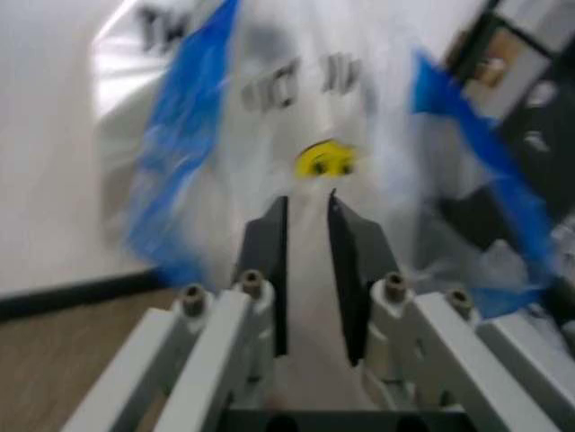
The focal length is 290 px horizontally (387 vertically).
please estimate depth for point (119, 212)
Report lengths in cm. about 39.2 centimeters
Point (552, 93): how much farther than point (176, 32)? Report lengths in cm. about 28.2 centimeters
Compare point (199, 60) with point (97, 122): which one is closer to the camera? point (199, 60)
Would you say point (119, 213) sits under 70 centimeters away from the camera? yep
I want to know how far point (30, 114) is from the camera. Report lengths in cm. about 33.2 centimeters
